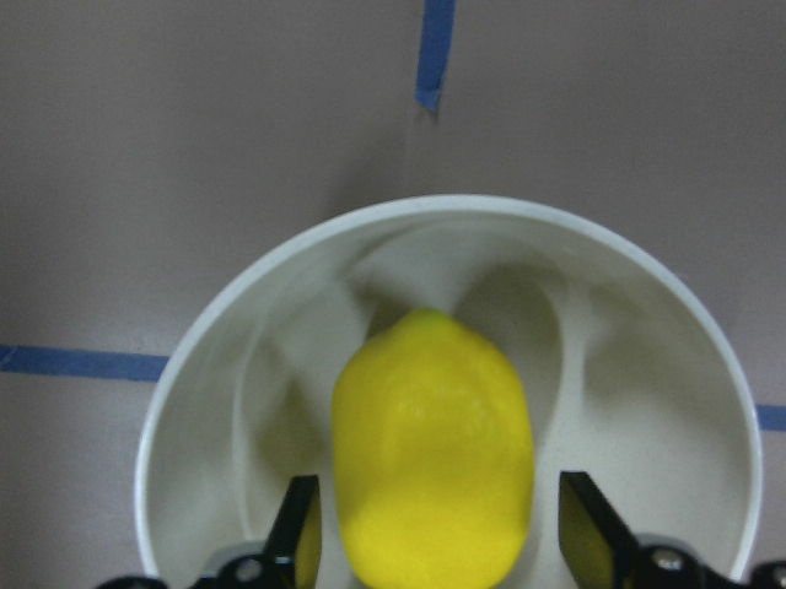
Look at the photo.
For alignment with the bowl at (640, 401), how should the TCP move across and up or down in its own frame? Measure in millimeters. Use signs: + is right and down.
(61, -24)
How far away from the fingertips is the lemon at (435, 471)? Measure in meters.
0.017
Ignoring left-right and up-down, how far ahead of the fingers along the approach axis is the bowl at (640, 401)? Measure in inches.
0.5
